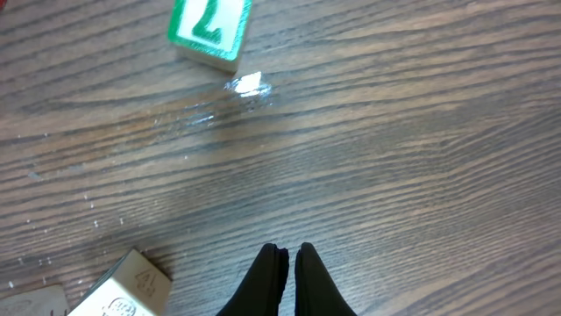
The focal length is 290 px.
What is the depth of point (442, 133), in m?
0.171
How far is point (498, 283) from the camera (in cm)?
19.3
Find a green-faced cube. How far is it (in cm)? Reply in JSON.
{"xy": [209, 21], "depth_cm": 11.5}
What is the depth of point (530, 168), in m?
0.183
